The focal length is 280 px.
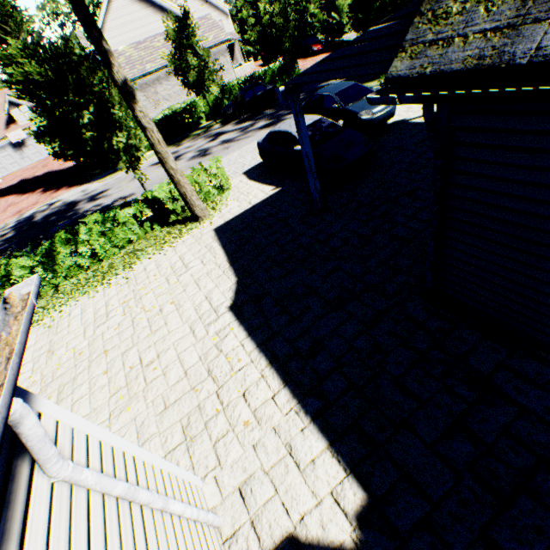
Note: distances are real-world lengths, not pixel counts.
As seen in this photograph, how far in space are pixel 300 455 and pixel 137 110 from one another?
31.7 ft

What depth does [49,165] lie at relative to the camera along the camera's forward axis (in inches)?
1195

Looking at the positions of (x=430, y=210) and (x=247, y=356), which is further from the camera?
(x=247, y=356)

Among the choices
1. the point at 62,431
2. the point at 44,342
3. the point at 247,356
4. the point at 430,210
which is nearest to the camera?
the point at 62,431

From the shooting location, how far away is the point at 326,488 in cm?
343

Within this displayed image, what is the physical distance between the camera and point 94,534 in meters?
1.92

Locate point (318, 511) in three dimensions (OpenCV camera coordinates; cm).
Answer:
(52, 283, 329)

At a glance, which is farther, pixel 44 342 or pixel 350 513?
pixel 44 342

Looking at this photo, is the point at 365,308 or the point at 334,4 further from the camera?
the point at 334,4

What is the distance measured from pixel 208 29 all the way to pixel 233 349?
1289 inches

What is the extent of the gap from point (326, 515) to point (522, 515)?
1.99m

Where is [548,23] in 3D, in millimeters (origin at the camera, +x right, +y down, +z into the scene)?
(2082, -1912, 2092)

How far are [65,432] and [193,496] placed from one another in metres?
2.08

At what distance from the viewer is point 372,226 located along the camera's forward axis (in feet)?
22.7

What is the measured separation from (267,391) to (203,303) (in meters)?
3.00

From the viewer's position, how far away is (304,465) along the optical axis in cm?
368

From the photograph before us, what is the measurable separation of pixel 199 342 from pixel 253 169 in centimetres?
919

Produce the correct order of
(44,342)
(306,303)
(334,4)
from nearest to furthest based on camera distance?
(306,303) < (44,342) < (334,4)

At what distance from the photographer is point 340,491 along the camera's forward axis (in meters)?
3.36

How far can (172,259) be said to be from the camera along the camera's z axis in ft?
29.2

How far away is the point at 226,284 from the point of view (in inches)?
277

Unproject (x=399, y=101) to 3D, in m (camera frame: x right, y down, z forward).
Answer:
(1.35, -1.88, 2.99)

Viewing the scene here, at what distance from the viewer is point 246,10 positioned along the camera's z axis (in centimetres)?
4691
